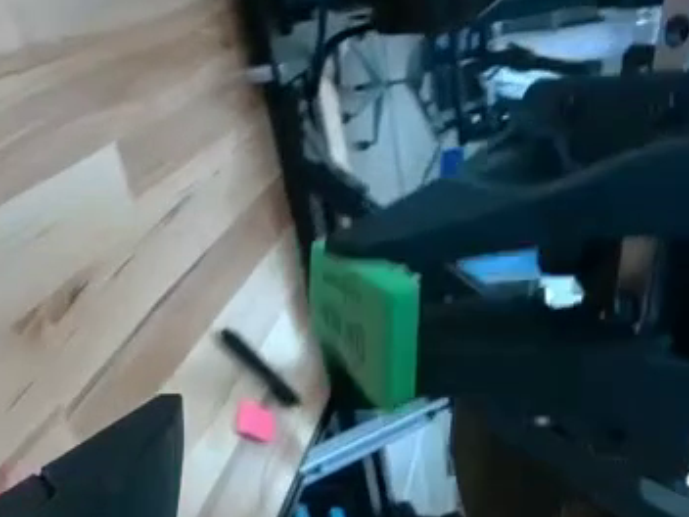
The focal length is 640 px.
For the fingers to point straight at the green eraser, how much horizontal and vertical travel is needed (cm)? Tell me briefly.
Just 0.9 cm right and 1.5 cm up.
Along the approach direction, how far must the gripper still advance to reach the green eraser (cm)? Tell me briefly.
2.9 cm from the fingertips.
